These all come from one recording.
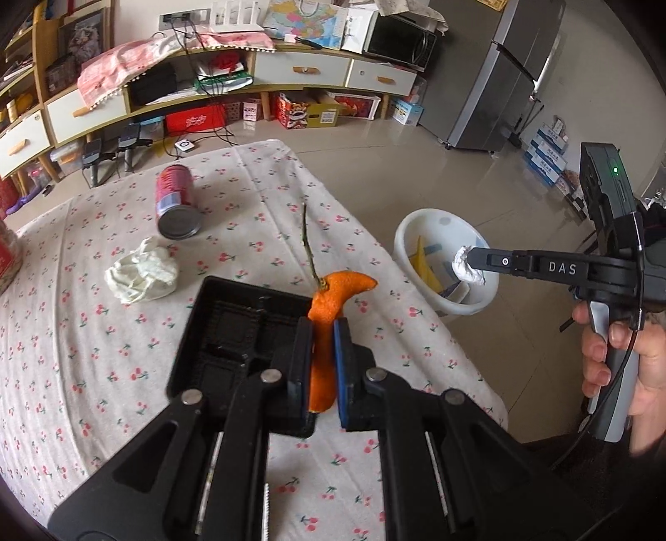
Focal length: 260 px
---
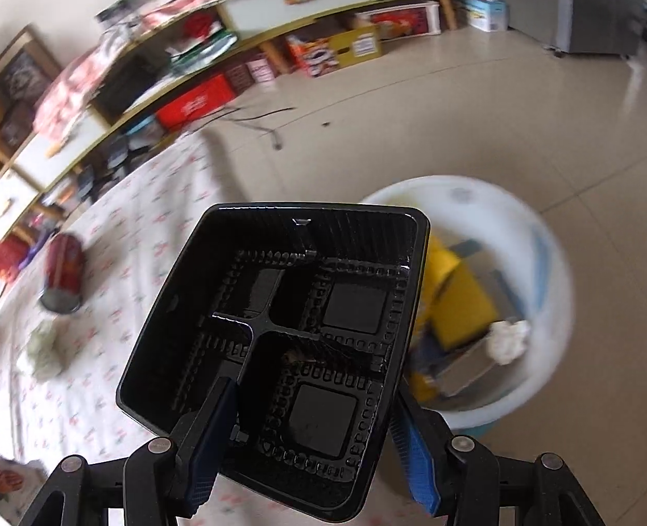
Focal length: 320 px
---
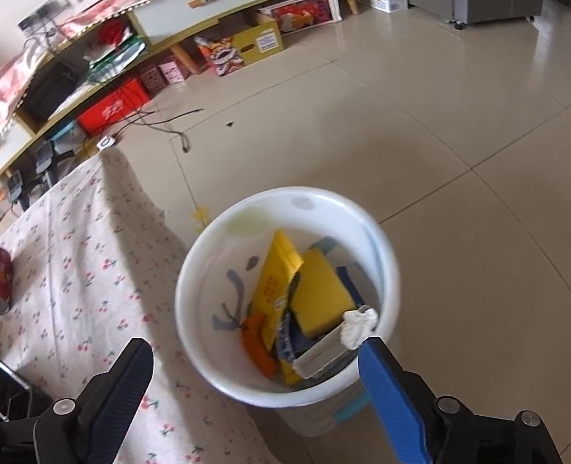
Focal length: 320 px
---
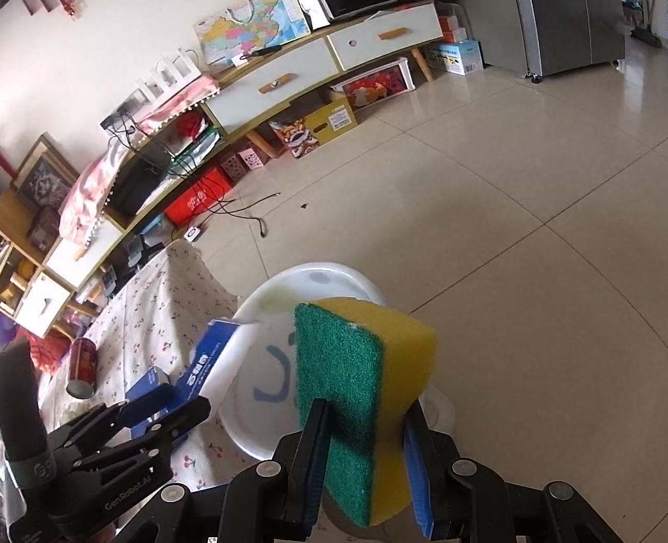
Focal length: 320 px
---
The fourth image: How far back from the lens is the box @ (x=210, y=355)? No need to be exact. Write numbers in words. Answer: nine inches
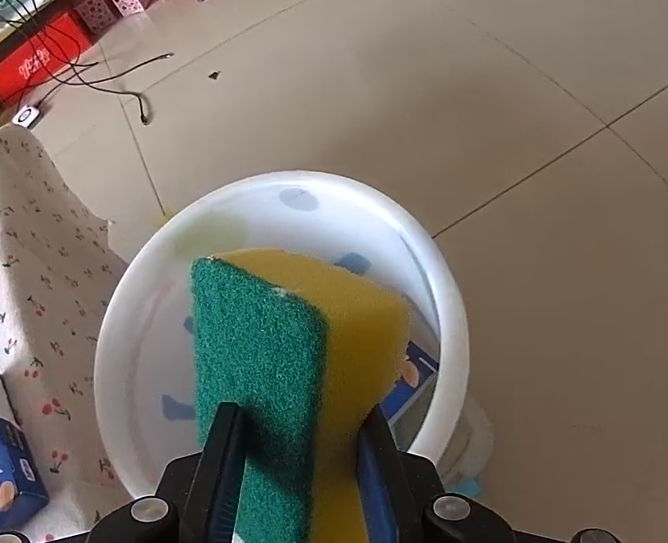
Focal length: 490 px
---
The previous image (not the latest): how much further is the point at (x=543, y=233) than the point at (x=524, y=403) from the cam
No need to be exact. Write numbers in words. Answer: seven inches
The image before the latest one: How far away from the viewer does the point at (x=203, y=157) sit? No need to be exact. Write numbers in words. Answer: forty-one inches
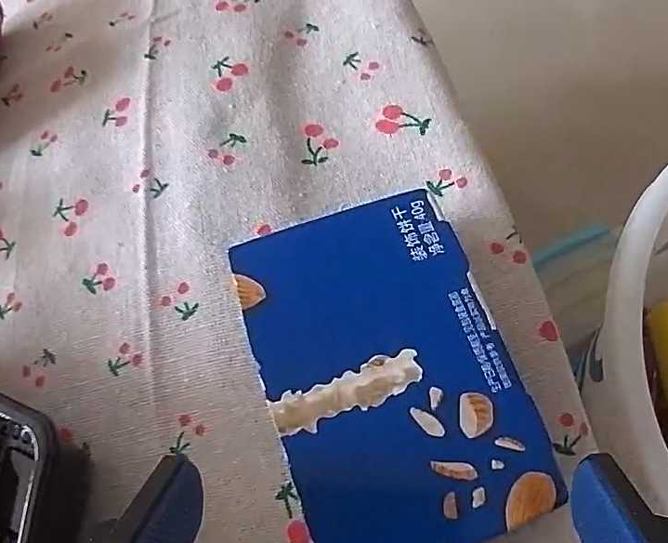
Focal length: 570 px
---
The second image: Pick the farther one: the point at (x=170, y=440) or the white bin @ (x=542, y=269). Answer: the white bin @ (x=542, y=269)
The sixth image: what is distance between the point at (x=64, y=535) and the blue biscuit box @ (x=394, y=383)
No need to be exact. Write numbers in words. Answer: four inches
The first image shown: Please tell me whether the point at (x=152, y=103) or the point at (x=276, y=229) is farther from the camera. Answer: the point at (x=152, y=103)
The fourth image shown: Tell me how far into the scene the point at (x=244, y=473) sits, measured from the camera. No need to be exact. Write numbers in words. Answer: three inches
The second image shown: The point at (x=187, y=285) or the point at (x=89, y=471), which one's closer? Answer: the point at (x=89, y=471)
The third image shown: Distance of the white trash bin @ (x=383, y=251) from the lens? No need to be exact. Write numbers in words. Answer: nine inches
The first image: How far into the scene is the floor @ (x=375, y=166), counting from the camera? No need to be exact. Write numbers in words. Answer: forty inches
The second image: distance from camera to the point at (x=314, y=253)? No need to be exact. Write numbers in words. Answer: six inches
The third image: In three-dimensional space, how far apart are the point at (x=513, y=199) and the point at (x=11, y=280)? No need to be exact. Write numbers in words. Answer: thirty-seven inches
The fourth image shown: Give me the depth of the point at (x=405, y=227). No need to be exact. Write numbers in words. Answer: twenty-nine inches
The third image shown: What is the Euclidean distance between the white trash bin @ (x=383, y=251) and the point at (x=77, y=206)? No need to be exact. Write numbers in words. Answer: fourteen inches
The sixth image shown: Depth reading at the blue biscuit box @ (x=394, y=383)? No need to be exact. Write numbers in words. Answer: five inches
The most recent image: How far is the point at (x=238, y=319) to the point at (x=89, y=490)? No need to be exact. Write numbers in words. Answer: three inches
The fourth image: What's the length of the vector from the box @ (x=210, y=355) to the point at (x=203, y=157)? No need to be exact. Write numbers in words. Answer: forty inches
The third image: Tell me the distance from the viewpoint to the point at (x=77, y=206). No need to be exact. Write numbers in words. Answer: fourteen inches
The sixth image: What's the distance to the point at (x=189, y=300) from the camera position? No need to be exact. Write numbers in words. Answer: seven inches
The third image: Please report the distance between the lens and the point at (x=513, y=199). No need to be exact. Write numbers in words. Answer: twenty-two inches
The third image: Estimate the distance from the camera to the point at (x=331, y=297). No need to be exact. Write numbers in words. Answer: thirteen inches
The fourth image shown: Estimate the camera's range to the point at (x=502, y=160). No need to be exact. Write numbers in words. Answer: thirty inches
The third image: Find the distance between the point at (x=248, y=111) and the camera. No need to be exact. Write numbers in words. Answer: thirty-five inches
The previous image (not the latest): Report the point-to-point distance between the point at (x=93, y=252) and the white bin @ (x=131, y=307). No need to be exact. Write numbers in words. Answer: eight inches
